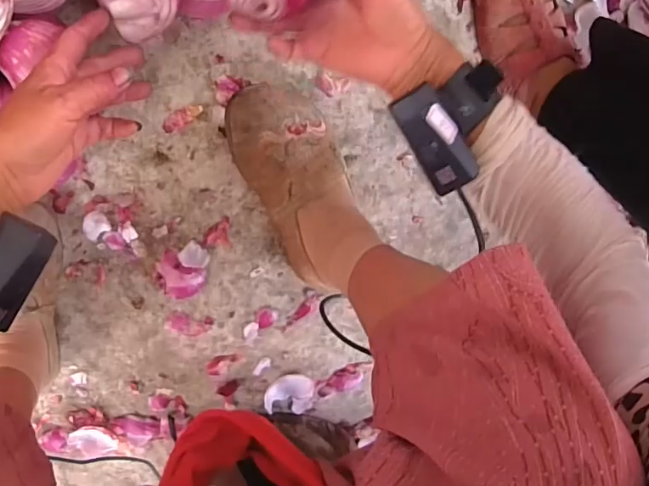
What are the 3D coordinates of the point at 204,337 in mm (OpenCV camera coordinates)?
(-133, 112, 589)

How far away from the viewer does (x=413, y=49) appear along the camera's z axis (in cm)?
32.9

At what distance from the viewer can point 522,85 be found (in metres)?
0.505

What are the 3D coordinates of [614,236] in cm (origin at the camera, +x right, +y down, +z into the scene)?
(19.7, 0.5, 31.5)

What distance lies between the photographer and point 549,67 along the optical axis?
49.1 centimetres

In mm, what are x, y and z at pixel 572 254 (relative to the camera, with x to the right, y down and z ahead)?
(169, 15, 326)

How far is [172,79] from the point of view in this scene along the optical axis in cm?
44.8

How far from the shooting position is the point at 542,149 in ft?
1.080

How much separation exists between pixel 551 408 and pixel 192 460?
283 mm

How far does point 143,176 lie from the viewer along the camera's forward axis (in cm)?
48.1

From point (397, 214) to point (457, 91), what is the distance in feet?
0.854

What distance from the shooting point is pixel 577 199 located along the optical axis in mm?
320

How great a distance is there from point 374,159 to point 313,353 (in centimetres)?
25.2

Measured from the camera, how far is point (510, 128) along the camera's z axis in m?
0.329

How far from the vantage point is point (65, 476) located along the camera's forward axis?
2.130 ft

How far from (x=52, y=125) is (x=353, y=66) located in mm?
208
